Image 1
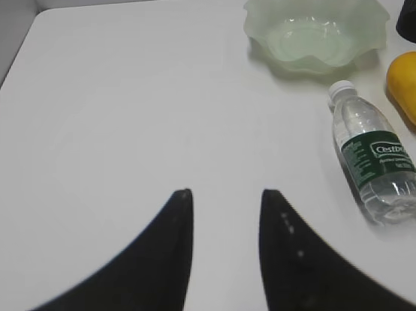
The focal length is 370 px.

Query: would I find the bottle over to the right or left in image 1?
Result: right
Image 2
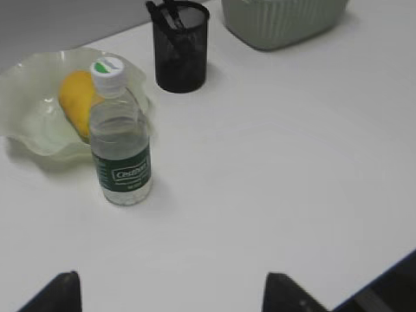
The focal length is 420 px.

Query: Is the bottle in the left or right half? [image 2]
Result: left
